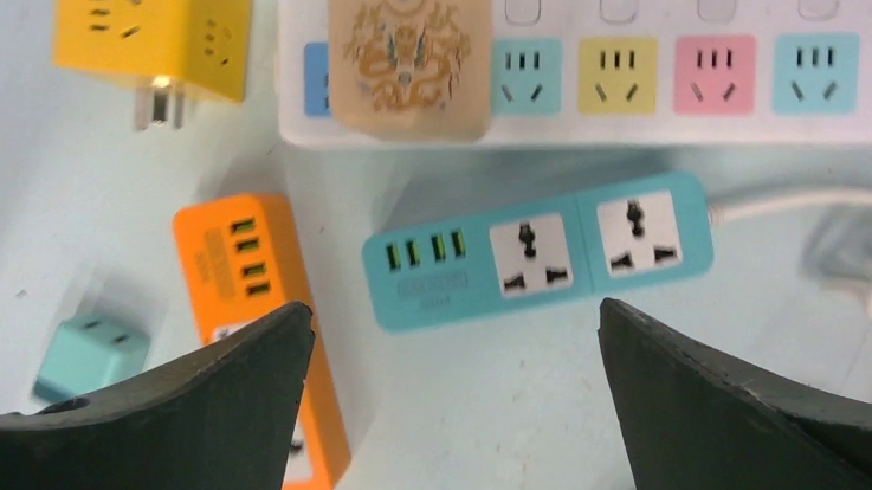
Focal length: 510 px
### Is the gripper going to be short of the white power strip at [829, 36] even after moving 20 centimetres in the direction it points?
no

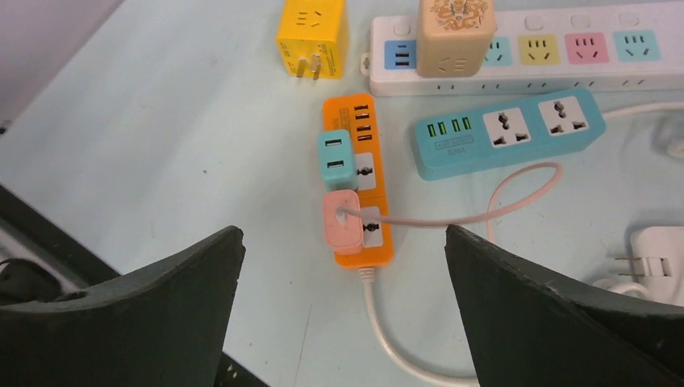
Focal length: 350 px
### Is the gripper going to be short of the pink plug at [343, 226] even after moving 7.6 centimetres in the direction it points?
no

